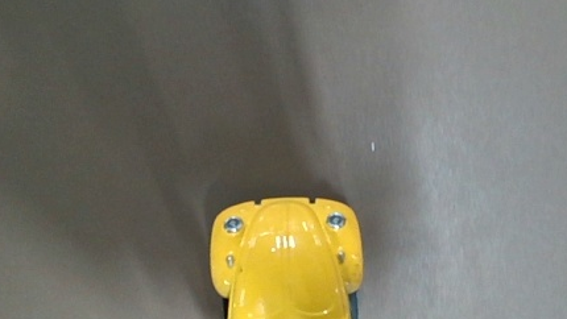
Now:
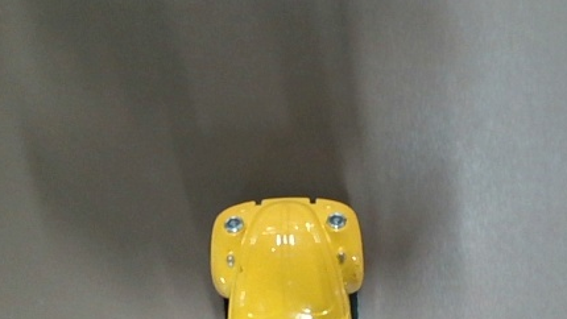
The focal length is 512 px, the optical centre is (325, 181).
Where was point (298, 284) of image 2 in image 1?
moved
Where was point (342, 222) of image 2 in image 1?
moved
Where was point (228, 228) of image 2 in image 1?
moved
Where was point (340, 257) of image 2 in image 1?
moved
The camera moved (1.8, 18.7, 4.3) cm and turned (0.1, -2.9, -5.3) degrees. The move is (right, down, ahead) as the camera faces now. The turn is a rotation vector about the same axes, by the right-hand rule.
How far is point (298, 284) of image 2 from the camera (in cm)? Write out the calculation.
Same point in image 1: it moved, so can't triangulate
Depth ≈ 13.4 cm
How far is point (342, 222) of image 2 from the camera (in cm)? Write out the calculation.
Same point in image 1: it moved, so can't triangulate
Depth ≈ 14.5 cm
